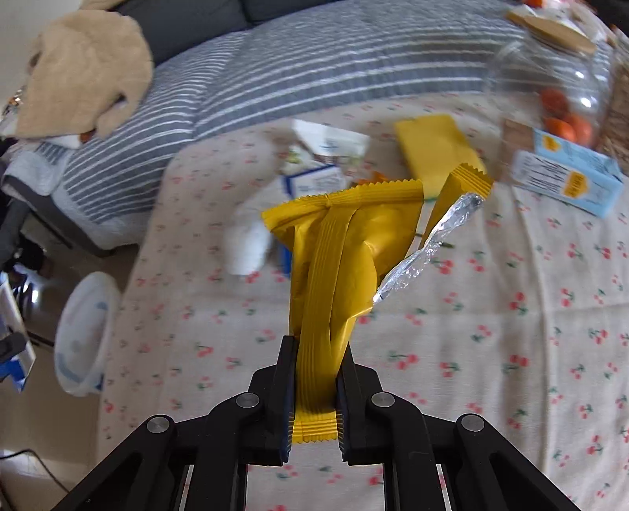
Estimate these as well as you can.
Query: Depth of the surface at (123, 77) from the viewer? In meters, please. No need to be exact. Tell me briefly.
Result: The camera is 0.43 m from the surface at (123, 77).
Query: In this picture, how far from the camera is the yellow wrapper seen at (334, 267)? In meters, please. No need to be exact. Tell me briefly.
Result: Looks like 0.10 m.
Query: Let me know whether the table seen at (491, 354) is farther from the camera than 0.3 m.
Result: nope
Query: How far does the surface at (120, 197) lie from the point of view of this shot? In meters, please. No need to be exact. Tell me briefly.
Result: The surface at (120, 197) sits about 0.52 m away.
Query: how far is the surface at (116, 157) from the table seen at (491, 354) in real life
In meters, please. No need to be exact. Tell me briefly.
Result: That's roughly 0.66 m.
